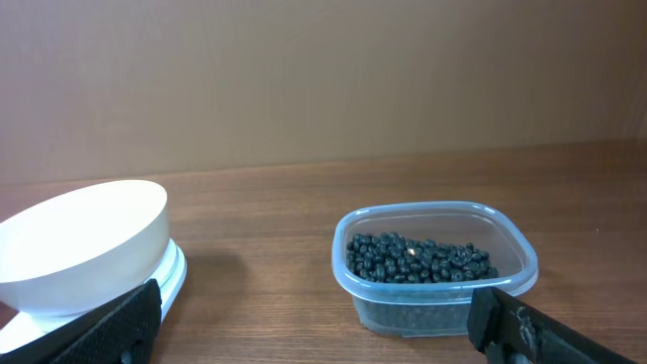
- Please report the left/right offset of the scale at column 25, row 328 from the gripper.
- 28.1 centimetres to the left
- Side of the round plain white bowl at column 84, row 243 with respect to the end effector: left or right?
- left
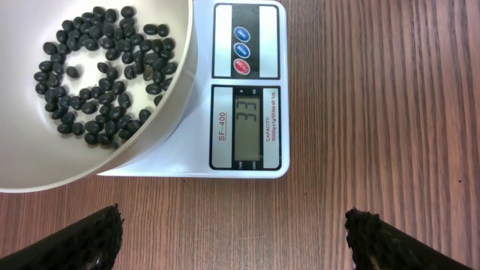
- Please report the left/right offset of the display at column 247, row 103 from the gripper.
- 0.6 centimetres to the right
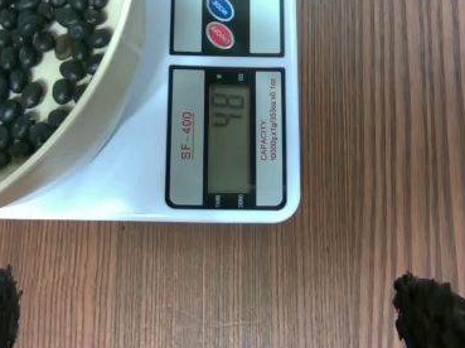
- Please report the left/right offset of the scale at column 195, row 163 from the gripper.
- 1.0 centimetres to the left
